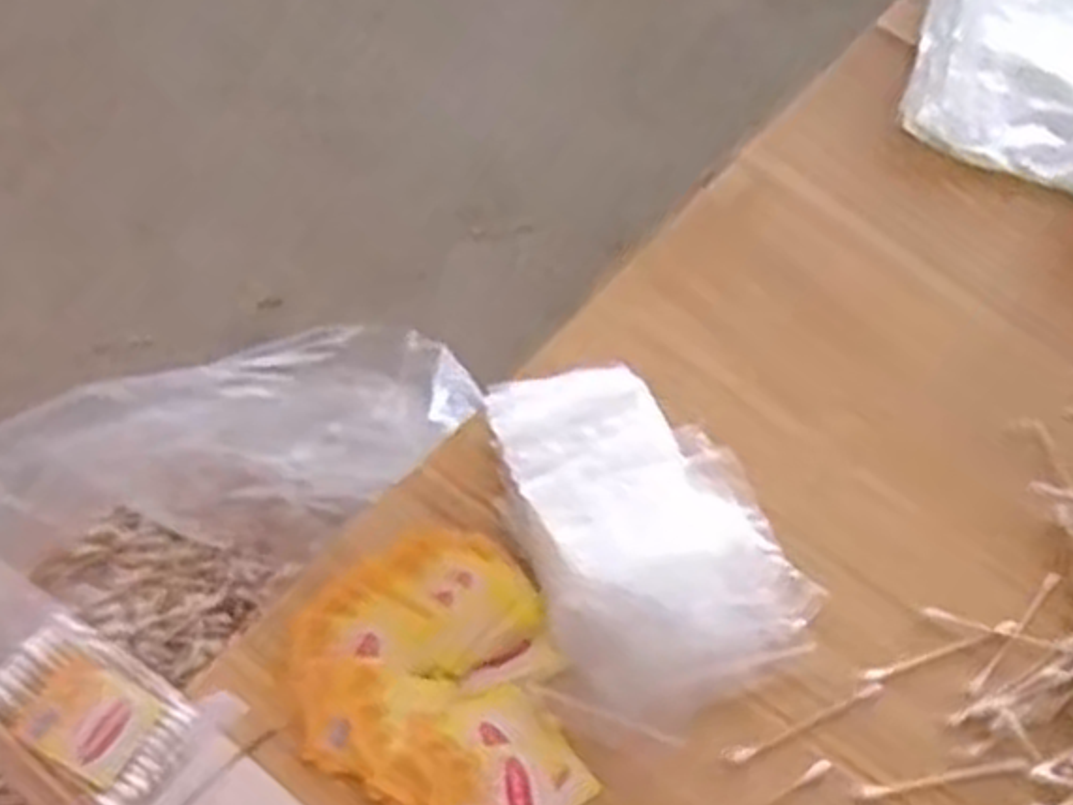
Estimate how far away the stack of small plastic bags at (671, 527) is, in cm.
53.9
